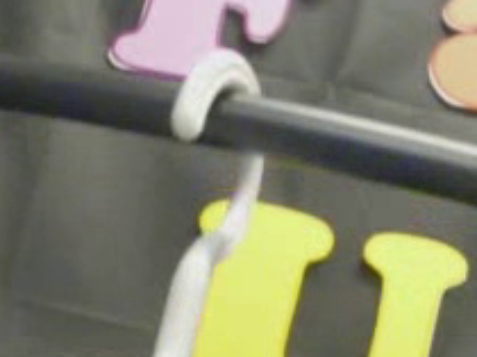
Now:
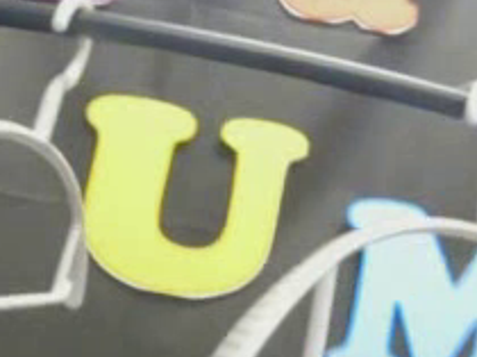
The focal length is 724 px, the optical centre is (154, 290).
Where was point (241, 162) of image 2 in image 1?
[387, 288]
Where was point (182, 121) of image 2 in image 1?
[317, 235]
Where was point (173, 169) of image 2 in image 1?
[305, 294]
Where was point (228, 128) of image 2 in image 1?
[372, 245]
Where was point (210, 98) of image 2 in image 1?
[351, 207]
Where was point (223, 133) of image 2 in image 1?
[366, 250]
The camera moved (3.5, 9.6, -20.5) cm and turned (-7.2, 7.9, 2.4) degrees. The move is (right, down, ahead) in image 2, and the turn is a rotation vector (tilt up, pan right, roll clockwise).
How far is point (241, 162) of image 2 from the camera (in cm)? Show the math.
Match in image 1: (387, 288)
Lens distortion: too large to triangulate
Depth by eye ≈ 109.6 cm
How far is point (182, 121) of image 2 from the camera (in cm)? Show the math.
Match in image 1: (317, 235)
Lens distortion: too large to triangulate
Depth by eye ≈ 108.6 cm
